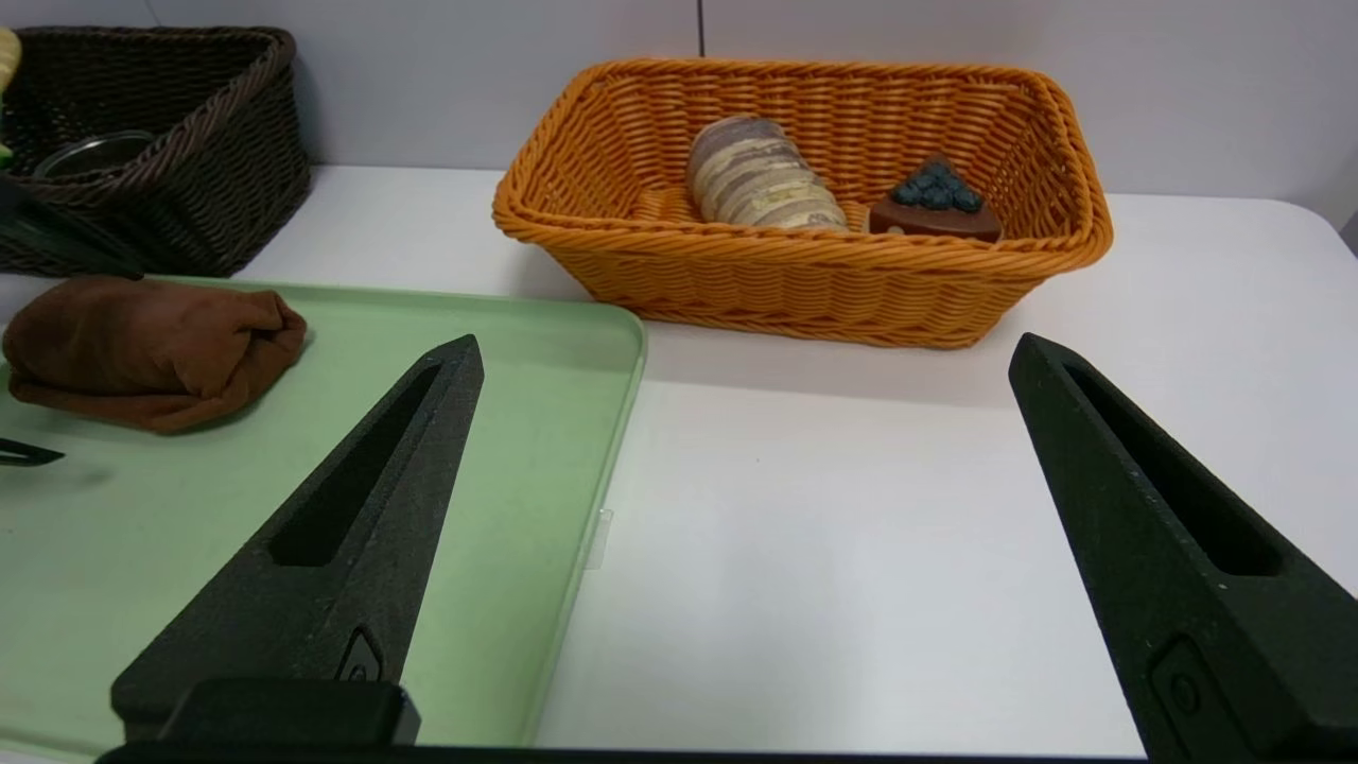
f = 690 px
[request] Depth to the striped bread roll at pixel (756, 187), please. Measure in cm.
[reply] 39.6
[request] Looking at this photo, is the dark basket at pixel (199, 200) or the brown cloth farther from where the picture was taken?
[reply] dark basket
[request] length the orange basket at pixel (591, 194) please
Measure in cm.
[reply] 29.5
